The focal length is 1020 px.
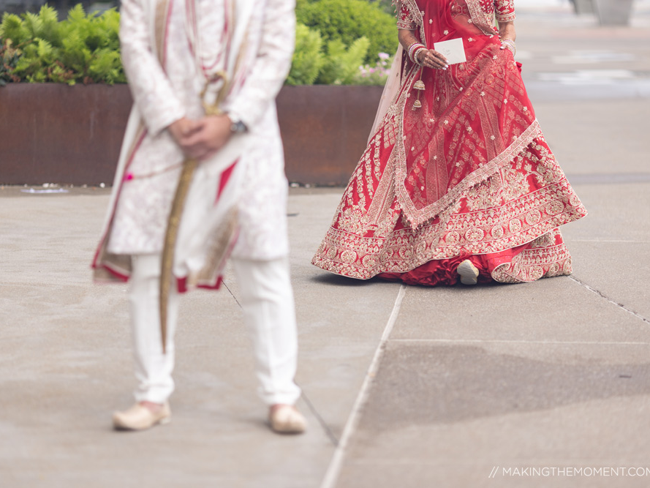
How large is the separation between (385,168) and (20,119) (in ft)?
14.7

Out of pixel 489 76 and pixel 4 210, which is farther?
pixel 4 210

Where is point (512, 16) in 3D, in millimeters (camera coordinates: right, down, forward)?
(1049, -1274, 5703)

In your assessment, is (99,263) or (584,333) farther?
(584,333)

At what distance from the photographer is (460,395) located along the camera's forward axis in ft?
12.5

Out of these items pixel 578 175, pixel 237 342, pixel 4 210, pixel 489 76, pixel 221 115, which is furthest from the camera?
pixel 578 175

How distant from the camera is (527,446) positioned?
3318 mm

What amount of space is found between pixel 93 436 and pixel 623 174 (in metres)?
7.47

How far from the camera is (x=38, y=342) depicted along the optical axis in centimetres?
448

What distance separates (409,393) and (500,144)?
2.13m

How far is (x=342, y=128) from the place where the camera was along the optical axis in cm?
928

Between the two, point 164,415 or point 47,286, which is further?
point 47,286

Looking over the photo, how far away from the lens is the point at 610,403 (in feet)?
12.3

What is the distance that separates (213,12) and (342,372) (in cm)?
158

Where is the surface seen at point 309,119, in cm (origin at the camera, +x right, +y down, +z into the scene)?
(-14, -113, 925)

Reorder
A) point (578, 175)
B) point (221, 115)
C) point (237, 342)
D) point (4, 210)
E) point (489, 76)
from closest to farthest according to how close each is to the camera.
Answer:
point (221, 115) < point (237, 342) < point (489, 76) < point (4, 210) < point (578, 175)

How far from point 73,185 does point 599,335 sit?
5720mm

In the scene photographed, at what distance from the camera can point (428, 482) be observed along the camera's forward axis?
3046mm

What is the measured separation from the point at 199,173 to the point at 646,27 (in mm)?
43069

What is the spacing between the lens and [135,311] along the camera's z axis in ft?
10.9

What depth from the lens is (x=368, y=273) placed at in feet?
18.2

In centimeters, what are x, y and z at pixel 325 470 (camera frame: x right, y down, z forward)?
(0, 69, 311)

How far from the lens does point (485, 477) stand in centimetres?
308
